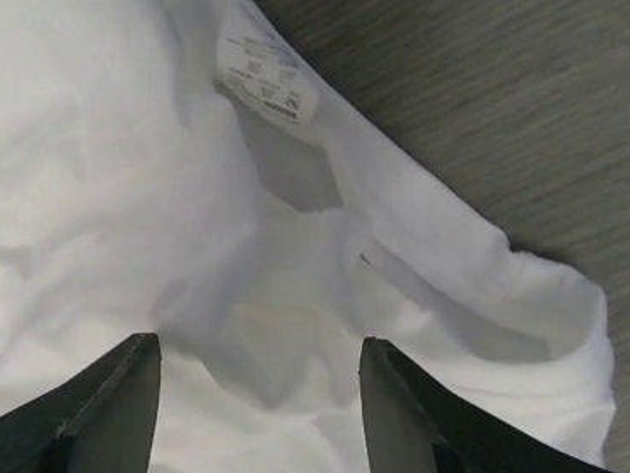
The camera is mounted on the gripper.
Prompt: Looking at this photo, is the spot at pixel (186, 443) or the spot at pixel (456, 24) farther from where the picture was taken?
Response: The spot at pixel (186, 443), it's more distant.

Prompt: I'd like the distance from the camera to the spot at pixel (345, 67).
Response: The spot at pixel (345, 67) sits about 162 mm away.

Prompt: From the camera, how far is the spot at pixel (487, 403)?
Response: Maybe 176 mm.

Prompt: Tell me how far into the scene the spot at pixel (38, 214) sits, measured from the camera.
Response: Roughly 183 mm.

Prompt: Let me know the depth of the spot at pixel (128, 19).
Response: It's 158 mm away.

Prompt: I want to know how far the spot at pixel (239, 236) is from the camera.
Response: That's 177 mm.

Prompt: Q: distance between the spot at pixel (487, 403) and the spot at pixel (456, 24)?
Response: Roughly 94 mm in a straight line.

